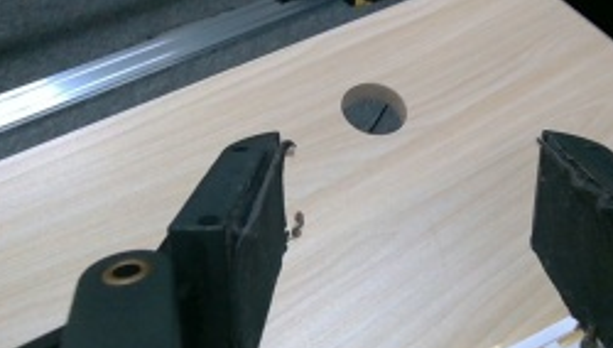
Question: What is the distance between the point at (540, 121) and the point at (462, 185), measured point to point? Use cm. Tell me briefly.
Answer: roughly 10 centimetres

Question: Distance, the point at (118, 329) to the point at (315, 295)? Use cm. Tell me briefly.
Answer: Around 26 centimetres, point to point.

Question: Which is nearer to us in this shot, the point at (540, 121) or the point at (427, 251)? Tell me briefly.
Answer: Looks like the point at (427, 251).

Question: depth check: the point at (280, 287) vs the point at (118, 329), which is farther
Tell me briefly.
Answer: The point at (280, 287), by depth.

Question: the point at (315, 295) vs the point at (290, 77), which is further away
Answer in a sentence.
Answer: The more distant is the point at (290, 77).

